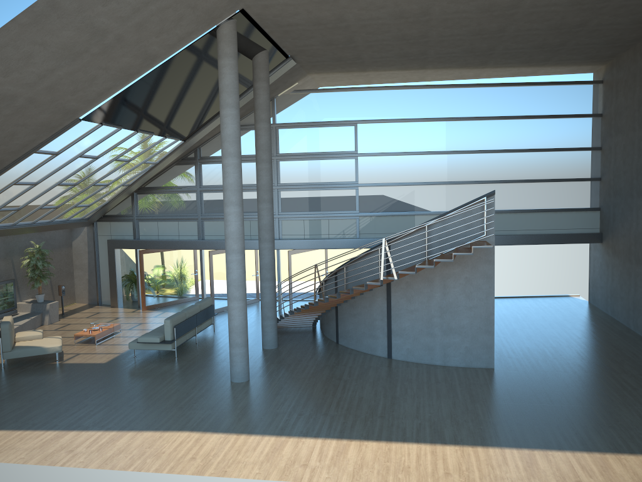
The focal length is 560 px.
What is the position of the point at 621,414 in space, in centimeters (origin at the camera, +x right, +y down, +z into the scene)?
(485, 280, 897)

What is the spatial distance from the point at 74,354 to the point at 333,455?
318 inches

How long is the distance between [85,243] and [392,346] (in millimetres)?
12155

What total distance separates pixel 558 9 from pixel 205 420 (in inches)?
396

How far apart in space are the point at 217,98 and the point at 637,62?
34.2 ft

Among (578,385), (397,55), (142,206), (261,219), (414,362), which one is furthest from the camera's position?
(142,206)

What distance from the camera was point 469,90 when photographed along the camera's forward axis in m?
16.3

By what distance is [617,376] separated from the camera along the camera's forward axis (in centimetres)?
1076

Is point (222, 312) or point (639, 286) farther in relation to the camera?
point (222, 312)

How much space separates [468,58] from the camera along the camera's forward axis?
48.6 ft

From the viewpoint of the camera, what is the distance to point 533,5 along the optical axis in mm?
10609

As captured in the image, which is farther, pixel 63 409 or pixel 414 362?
pixel 414 362

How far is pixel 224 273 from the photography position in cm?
1760

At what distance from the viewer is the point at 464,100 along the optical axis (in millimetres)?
16337

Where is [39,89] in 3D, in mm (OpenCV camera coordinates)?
(-4651, -2499, 9175)

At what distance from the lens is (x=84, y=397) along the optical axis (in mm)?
10320

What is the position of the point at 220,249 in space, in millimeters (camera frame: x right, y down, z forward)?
(-3111, 262, 17188)

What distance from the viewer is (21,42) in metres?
7.77

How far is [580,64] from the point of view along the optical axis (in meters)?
15.9

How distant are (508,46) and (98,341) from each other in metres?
12.7

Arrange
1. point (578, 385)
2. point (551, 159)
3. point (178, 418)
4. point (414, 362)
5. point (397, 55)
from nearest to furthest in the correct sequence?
1. point (178, 418)
2. point (578, 385)
3. point (414, 362)
4. point (397, 55)
5. point (551, 159)

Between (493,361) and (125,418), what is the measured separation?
713 centimetres

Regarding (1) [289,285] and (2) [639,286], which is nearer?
(2) [639,286]
